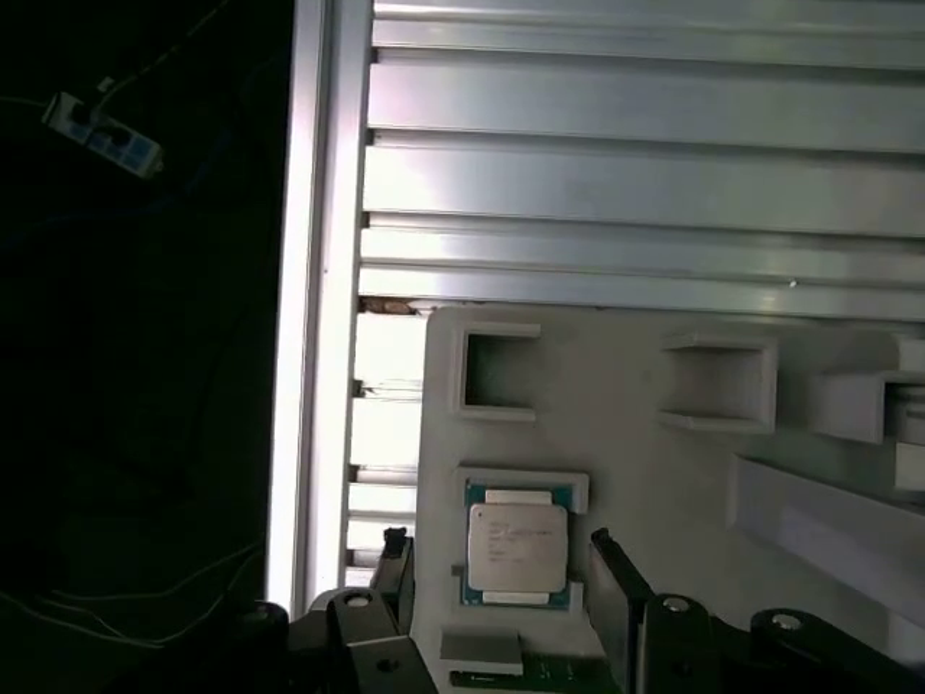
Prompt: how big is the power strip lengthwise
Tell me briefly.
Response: Somewhere around 24.8 cm.

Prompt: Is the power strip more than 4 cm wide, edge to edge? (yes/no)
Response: yes

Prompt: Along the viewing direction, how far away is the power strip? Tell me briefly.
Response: 108.5 cm or so.

